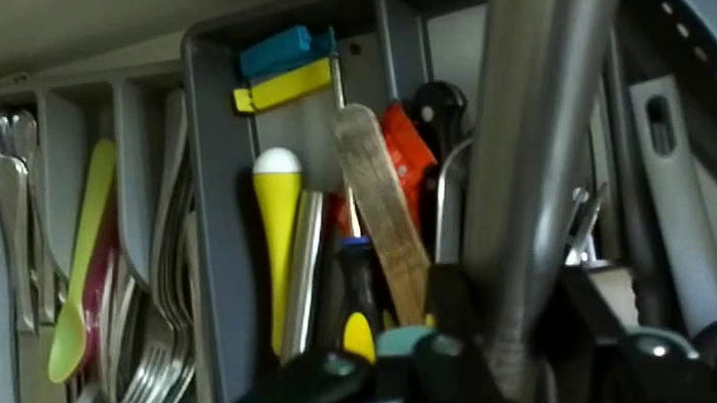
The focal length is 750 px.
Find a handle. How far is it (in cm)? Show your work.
Pixel: (9, 169)
Endpoints: (9, 156), (19, 330)
Apparent size = √((19 − 9)² + (330 − 156)²) = 174 px
Real size ≈ 12.0 cm
Depth = focal length × real size ÷ apparent size = 750 × 12.0 ÷ 174 = 51.7 cm
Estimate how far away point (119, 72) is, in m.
0.452
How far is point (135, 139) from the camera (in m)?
0.456
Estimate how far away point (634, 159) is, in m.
0.339
